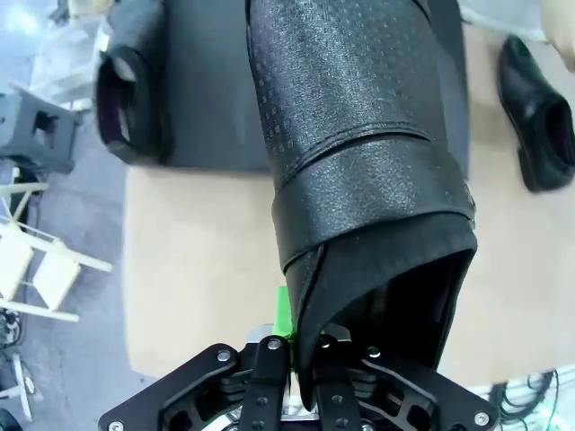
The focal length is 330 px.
[request] How big is the depth gap between point column 493, row 302 and point column 278, row 25, in inches?
[reply] 11.7in
[request] How big is the depth gap between point column 163, row 33 and point column 230, row 355, in inches?
[reply] 9.2in
[request] How big is the depth gap between point column 160, row 15 and the matte black slip-on shoe at column 359, row 162, in inches?
[reply] 9.5in
[request] Compute the depth of point column 393, row 365 in camera coordinates. Answer in inches.
[reply] 3.7in
[request] distance from the matte black slip-on shoe at column 359, row 162 to point column 393, row 365, in inches?
[reply] 2.5in
[request] How far from the camera would you say point column 424, row 91 is, in inches?
[reply] 3.9in
